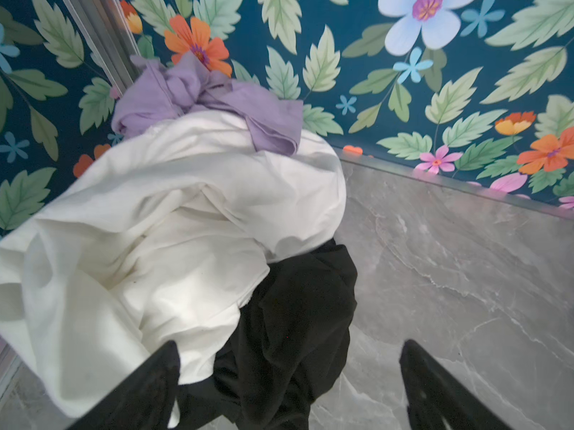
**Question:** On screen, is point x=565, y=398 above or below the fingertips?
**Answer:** Point x=565, y=398 appears below the fingertips in the picture.

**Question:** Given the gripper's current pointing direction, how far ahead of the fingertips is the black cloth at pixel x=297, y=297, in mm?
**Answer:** 84 mm forward.

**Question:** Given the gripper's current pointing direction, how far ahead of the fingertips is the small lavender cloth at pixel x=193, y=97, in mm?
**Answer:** 203 mm forward.

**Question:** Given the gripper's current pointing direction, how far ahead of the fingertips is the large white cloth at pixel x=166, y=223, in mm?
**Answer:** 103 mm forward.

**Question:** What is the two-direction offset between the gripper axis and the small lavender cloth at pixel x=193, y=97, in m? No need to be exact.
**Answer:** To line the gripper up with the small lavender cloth at pixel x=193, y=97 in its own frame, it should move 0.10 m to the left and 0.08 m up.

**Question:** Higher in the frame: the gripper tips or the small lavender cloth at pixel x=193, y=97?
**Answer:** In the frame, the small lavender cloth at pixel x=193, y=97 appears higher than the gripper tips.

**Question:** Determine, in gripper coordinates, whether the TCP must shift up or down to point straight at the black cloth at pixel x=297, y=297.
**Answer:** In the gripper frame, the vertical direction toward the black cloth at pixel x=297, y=297 is down.

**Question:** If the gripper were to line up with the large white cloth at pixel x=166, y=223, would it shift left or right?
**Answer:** My answer: left.

